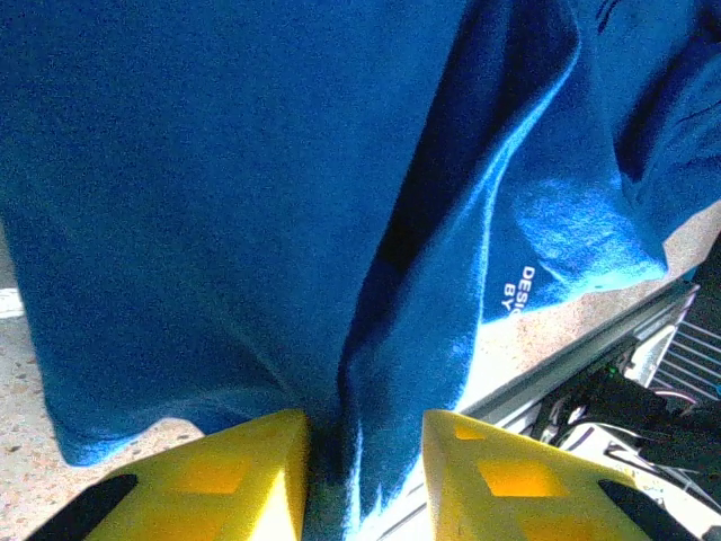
Would the surface at (629, 53) be more than 4 inches from the camera in this shot? True or false? True.
Assess if the surface at (709, 338) is at a larger distance from the camera than the surface at (279, 460). True or false? True.
So how far away from us is the surface at (621, 77) in this picture? Answer in a sentence. The surface at (621, 77) is at a depth of 9.3 inches.
Which has the lower depth value, the surface at (292, 450) or the surface at (607, 414)? Answer in a sentence. Of the surface at (292, 450) and the surface at (607, 414), the lower depth value goes to the surface at (292, 450).
How far into the scene is the surface at (673, 54), counting from the camera? Answer in a sentence. The camera sees the surface at (673, 54) at a depth of 10.3 inches.
What's the length of the vector from the surface at (607, 414) to the surface at (629, 53)? Answer in a sentence. The 3D distance between the surface at (607, 414) and the surface at (629, 53) comes to 13.3 inches.
